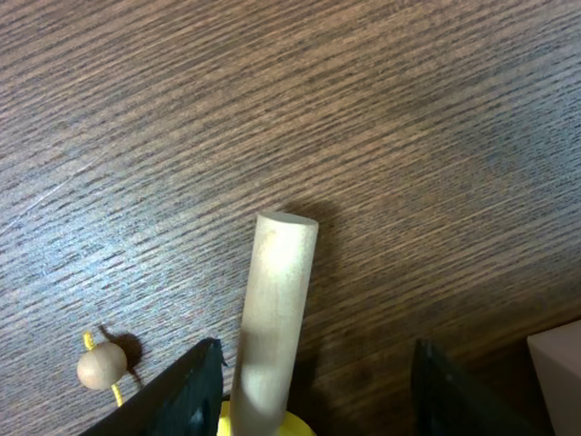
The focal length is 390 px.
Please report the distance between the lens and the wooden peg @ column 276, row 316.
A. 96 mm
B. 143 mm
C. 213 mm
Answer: A.
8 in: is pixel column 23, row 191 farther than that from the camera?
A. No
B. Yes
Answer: A.
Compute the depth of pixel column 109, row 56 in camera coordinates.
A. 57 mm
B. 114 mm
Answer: B.
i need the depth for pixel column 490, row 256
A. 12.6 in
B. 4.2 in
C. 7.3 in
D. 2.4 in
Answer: B.
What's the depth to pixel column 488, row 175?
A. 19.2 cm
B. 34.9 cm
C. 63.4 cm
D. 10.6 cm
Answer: D.
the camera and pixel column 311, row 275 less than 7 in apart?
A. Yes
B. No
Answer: A.
